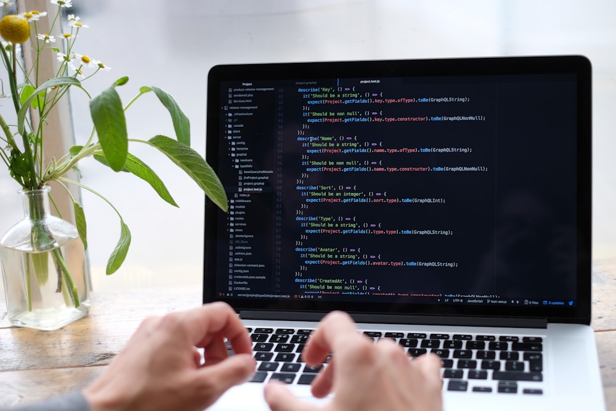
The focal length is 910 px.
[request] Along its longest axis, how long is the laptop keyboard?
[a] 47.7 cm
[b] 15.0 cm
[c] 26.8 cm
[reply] c
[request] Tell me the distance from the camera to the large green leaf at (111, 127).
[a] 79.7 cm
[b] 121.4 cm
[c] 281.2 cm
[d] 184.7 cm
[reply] a
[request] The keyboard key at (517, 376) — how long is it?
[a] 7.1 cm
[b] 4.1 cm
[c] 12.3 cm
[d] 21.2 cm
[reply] b
